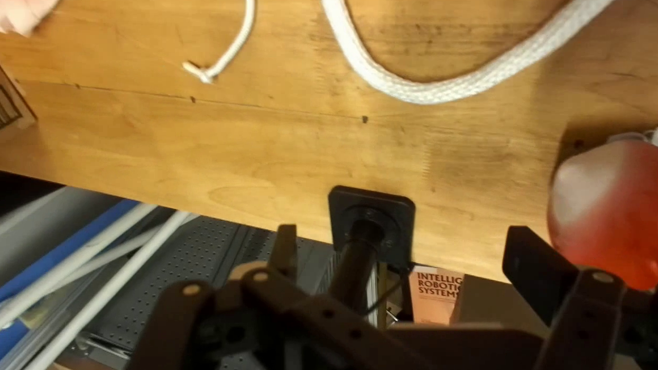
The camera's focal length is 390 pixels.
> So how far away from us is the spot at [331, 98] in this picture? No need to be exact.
approximately 0.29 meters
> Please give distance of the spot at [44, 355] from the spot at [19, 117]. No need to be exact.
approximately 0.75 meters
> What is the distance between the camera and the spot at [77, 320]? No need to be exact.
approximately 0.93 meters
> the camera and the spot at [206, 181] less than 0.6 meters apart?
yes
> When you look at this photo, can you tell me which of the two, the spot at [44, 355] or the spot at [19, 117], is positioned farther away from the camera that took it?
the spot at [44, 355]
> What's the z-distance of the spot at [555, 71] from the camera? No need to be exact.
approximately 0.22 meters
